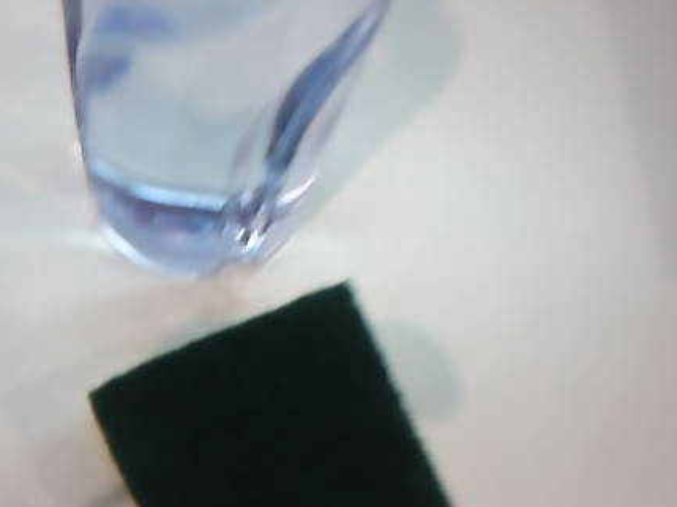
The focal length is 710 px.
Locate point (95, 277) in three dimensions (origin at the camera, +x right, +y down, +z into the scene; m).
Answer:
(-0.067, 0.007, 0.195)

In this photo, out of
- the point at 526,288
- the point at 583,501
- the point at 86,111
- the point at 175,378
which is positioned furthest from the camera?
the point at 526,288

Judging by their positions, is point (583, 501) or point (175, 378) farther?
point (583, 501)

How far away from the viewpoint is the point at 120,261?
7.83 inches

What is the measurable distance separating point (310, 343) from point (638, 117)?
161 mm

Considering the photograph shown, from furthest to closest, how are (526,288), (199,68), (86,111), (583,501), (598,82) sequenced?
(598,82) > (526,288) > (583,501) > (86,111) > (199,68)

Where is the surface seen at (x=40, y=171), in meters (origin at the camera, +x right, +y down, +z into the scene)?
(-0.085, -0.023, 0.202)

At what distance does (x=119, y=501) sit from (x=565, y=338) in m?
0.138

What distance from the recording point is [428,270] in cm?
22.1

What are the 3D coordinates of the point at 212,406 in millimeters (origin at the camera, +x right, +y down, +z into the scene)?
(-29, 35, 162)

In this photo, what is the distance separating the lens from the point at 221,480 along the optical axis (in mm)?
158

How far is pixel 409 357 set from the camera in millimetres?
209

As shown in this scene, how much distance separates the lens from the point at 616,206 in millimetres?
246

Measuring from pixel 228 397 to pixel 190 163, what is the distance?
5.4 cm

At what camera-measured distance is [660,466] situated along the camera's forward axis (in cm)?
21.5

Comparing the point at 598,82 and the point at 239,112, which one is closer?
the point at 239,112

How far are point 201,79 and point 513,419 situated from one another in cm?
13.9

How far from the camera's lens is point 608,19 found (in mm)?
277

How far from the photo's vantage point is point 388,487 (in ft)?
0.546

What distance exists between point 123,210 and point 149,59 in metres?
0.063

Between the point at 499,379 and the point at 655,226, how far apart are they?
82mm

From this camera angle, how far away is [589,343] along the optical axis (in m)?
0.225

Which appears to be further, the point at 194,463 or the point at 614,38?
the point at 614,38
